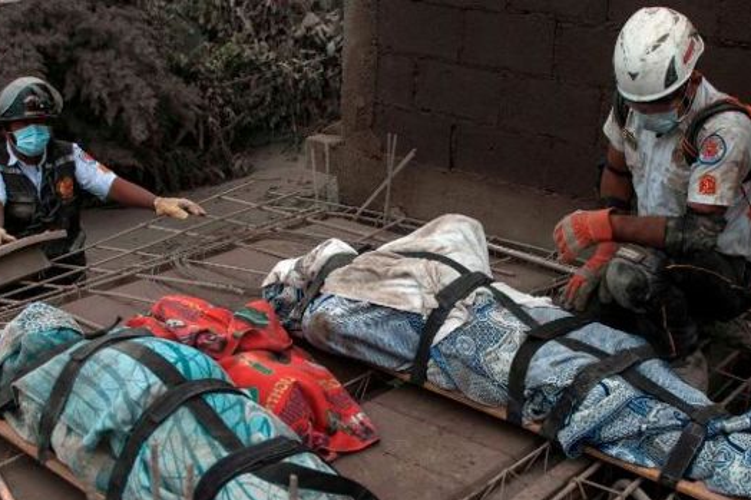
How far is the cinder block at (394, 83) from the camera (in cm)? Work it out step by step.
Endpoints: (396, 54), (396, 106)
Actual size ~ 29.9 cm
Size in pixels = 106 - 54 = 52 px
Focal length ~ 1030 px
Depth = focal length * actual size / size in pixels = 1030 * 29.9 / 52 = 592.2 cm
